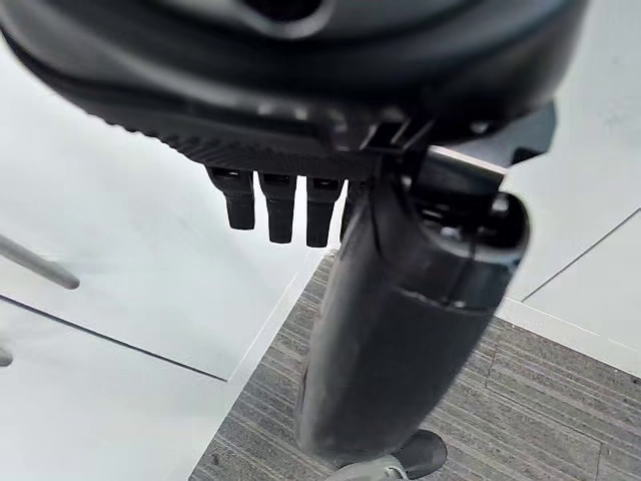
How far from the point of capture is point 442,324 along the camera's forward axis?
5.3 centimetres

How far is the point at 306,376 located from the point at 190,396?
0.531 m

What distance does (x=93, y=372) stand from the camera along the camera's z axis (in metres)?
0.325

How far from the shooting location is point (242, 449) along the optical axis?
628 millimetres

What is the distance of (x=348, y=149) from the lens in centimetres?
5.7

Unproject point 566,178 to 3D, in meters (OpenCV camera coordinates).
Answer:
(0.245, -0.077, 0.323)

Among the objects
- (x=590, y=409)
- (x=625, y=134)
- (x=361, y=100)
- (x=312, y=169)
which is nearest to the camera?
(x=361, y=100)

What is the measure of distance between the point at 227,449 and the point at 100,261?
546mm

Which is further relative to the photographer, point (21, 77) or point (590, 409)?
point (590, 409)

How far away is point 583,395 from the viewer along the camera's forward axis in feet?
2.005

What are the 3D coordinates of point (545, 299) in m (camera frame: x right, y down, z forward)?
(0.377, 0.086, 0.545)

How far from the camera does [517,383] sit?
2.078 ft

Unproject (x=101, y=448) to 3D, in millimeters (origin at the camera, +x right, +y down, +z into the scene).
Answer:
(-289, 245, 376)

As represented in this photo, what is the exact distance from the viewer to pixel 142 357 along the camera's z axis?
0.375 meters

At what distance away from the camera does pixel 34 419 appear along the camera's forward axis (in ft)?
0.939

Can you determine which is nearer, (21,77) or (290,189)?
(290,189)

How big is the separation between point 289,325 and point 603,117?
65.1cm

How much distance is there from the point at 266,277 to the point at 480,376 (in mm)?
493

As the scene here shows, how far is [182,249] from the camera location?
336mm

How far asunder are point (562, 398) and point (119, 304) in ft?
2.561

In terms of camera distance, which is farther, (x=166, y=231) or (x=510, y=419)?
(x=510, y=419)

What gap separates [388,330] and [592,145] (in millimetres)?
340

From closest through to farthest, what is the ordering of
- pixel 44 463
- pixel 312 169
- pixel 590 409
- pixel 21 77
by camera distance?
pixel 312 169
pixel 21 77
pixel 44 463
pixel 590 409
